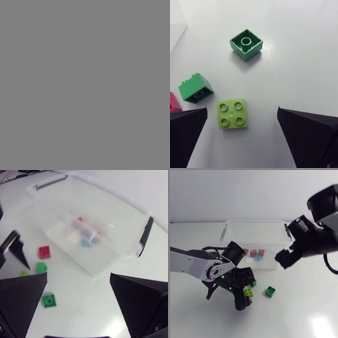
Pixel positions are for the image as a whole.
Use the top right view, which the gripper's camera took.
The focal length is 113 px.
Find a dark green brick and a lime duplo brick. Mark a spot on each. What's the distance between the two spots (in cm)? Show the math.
Dark green brick: pixel (196, 88), depth ≈ 11.6 cm
Lime duplo brick: pixel (232, 113), depth ≈ 11.7 cm
Difference in the image plane ≈ 4.7 cm
Depth difference = 11.7 - 11.6 = 0.1 cm
Distance = sqrt(difference in the image plane^2 + depth difference^2) = sqrt(4.7^2 + 0.1^2) = 4.7 cm
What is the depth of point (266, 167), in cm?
11.0
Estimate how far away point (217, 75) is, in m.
0.15
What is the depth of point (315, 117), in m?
0.06
